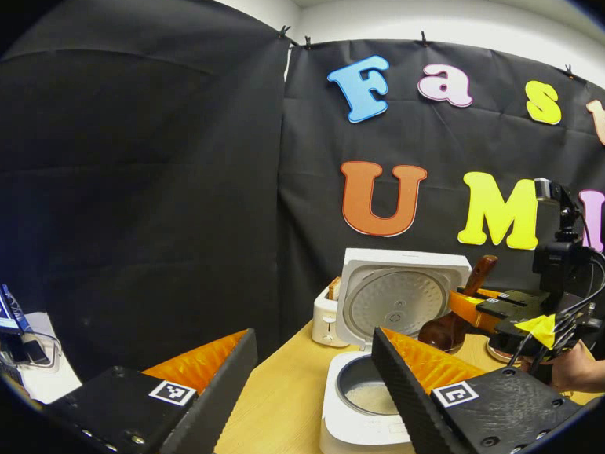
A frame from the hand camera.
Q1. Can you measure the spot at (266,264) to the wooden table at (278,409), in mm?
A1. 647mm.

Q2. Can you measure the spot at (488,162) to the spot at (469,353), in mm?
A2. 738mm.

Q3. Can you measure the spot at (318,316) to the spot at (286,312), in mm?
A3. 450mm.

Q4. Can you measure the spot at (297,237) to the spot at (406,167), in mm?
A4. 520mm.

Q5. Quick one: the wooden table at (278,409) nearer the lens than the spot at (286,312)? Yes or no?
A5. Yes.

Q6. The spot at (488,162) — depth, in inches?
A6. 27.4in.

